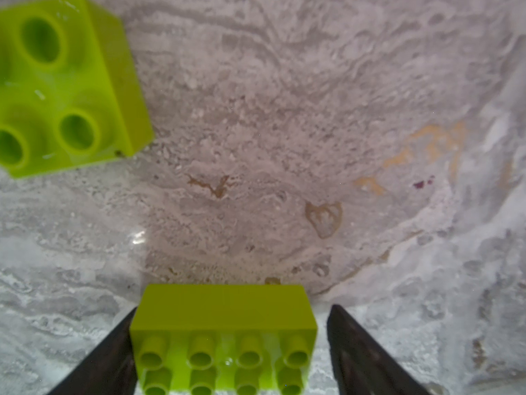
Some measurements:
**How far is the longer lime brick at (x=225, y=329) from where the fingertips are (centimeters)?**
~1.9 centimetres

